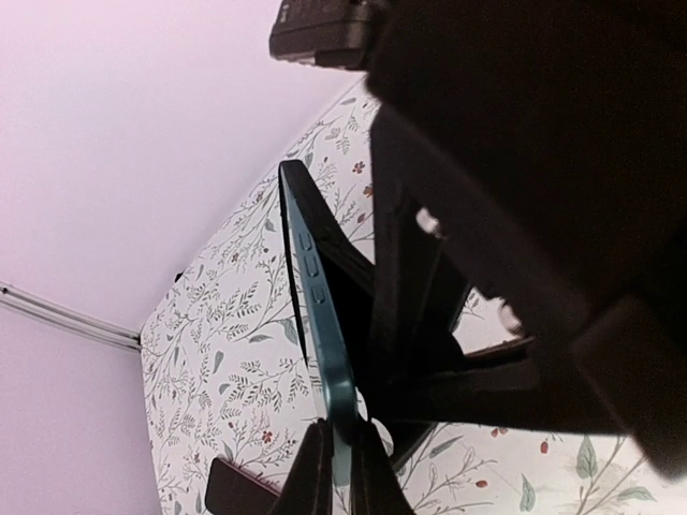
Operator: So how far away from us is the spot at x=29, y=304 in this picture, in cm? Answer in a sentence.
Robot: The spot at x=29, y=304 lies at roughly 48.7 cm from the camera.
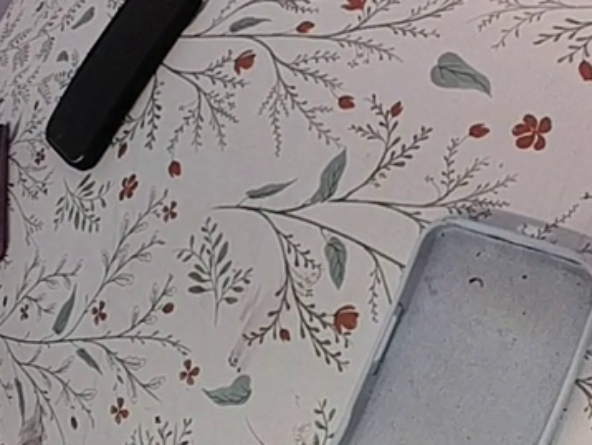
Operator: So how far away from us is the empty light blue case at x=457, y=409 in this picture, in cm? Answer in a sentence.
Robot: The empty light blue case at x=457, y=409 lies at roughly 19.8 cm from the camera.
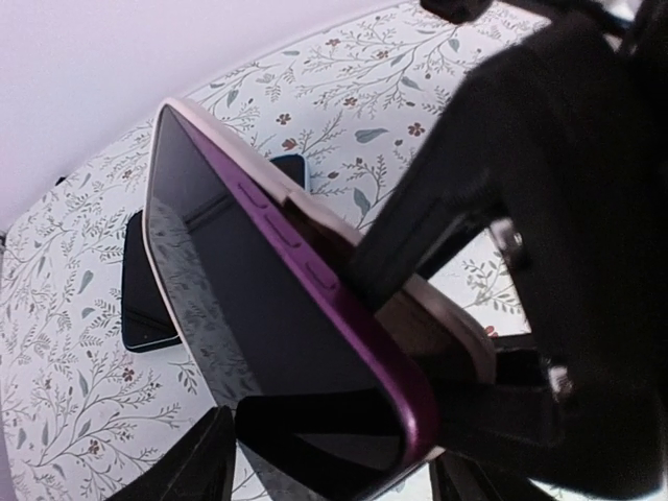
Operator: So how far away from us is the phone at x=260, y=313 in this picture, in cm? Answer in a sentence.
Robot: The phone at x=260, y=313 lies at roughly 7.4 cm from the camera.
